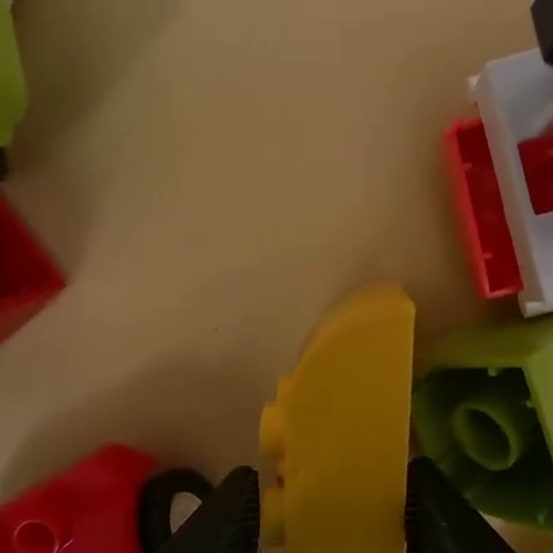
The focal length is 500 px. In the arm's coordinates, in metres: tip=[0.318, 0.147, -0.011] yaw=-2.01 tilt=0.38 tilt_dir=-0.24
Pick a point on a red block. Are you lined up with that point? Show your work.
Red block: pixel (59, 547)
Going straight down, the gripper lands at: (333, 490)
Gap right in the image ~ -0.048 m
Gap up in the image ~ -0.007 m
Image right, in the arm's axes = (cos(yaw), sin(yaw)) = (cos(-2.01), sin(-2.01)) = (-0.425, -0.905)
Image up, in the arm's axes = (-sin(yaw), cos(yaw)) = (0.905, -0.425)
Move = gap right * image right + gap up * image up = -0.048 * (-0.425, -0.905) + (-0.007) * (0.905, -0.425) = (0.014, 0.046) m
New position = tip + move = (0.318, 0.147) + (0.014, 0.046) = (0.332, 0.193) m
Distance to move = sqrt(0.014**2 + 0.046**2) = 0.048 m
Lined up (within 0.02 m)? 0.048 >= 0.02, so no
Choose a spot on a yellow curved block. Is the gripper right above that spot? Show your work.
Yellow curved block: pixel (336, 425)
Going straight down, the gripper lands at: (333, 490)
Gap right in the image ~ 0.002 m
Gap up in the image ~ 0.021 m
Image right, in the arm's axes = (cos(yaw), sin(yaw)) = (cos(-2.01), sin(-2.01)) = (-0.425, -0.905)
Image up, in the arm's axes = (-sin(yaw), cos(yaw)) = (0.905, -0.425)
Move = gap right * image right + gap up * image up = 0.002 * (-0.425, -0.905) + 0.021 * (0.905, -0.425) = (0.018, -0.011) m
New position = tip + move = (0.318, 0.147) + (0.018, -0.011) = (0.336, 0.136) m
Distance to move = sqrt(0.018**2 + (-0.011)**2) = 0.021 m
Lined up (within 0.02 m)? 0.021 >= 0.02, so no
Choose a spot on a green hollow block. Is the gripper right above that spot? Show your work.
Green hollow block: pixel (530, 412)
Going straight down, the gripper lands at: (333, 490)
Gap right in the image ~ 0.034 m
Gap up in the image ~ 0.018 m
Image right, in the arm's axes = (cos(yaw), sin(yaw)) = (cos(-2.01), sin(-2.01)) = (-0.425, -0.905)
Image up, in the arm's axes = (-sin(yaw), cos(yaw)) = (0.905, -0.425)
Move = gap right * image right + gap up * image up = 0.034 * (-0.425, -0.905) + 0.018 * (0.905, -0.425) = (0.002, -0.038) m
New position = tip + move = (0.318, 0.147) + (0.002, -0.038) = (0.320, 0.109) m
Distance to move = sqrt(0.002**2 + (-0.038)**2) = 0.038 m
Lined up (within 0.02 m)? 0.038 >= 0.02, so no
